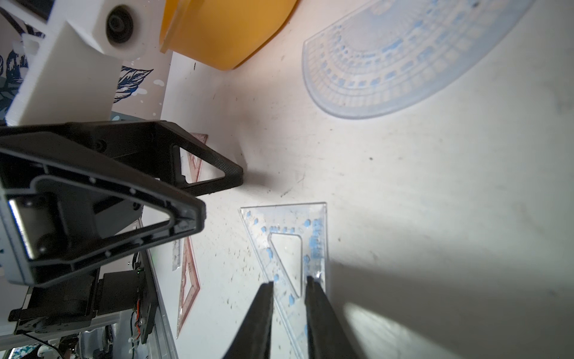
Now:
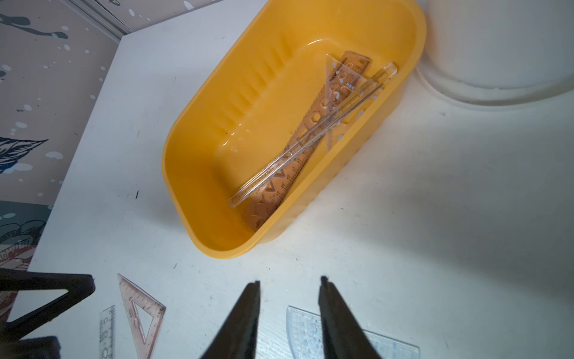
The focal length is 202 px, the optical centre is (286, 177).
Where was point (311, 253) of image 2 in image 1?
out of view
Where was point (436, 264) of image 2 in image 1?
out of view
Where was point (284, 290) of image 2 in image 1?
[304, 27]
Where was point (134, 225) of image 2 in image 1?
[192, 88]
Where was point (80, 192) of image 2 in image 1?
[169, 96]
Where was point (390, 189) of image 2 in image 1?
out of view
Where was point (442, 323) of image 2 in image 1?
out of view
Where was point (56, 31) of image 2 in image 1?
out of view
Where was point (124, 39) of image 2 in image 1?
out of view
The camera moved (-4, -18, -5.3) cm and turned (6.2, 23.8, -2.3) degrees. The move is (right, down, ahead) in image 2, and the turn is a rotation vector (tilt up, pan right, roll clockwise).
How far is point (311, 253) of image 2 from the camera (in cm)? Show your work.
Match in image 1: out of view, so can't triangulate
Depth ≈ 19.0 cm
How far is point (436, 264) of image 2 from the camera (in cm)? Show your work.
Match in image 1: out of view, so can't triangulate
Depth ≈ 15.2 cm
